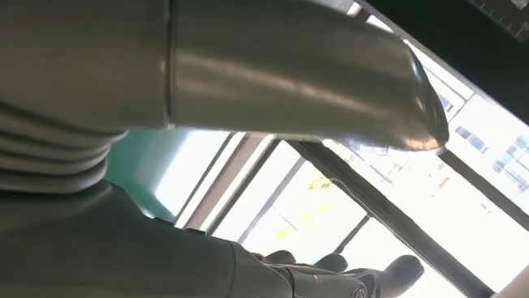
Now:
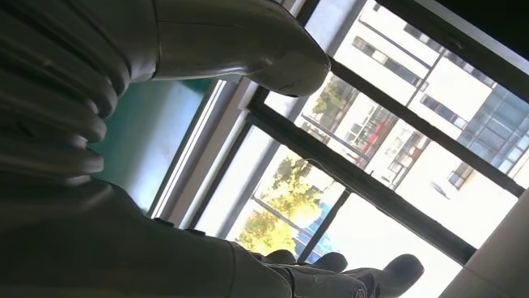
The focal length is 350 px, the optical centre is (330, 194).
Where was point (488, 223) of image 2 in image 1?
[509, 263]
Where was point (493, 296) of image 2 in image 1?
out of view
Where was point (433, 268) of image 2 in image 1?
out of view
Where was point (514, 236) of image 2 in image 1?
out of view
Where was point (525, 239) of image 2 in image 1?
out of view
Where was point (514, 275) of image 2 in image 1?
out of view
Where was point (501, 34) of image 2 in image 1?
out of view
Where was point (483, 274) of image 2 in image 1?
out of view
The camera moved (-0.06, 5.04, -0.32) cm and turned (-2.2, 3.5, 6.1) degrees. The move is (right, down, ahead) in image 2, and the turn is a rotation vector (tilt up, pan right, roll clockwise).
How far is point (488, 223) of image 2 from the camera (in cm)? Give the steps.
Same point in image 1: (509, 263)
Lens distortion: small
Without the rotation = (509, 263) rotated by (2.2, -3.5, -6.1) degrees = (487, 230)
Disparity in y = 230 - 223 = 7 px, too small to triangulate
Depth ~ 224.0 cm
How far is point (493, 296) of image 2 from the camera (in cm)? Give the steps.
Same point in image 1: out of view, so can't triangulate
Depth ~ 205.6 cm
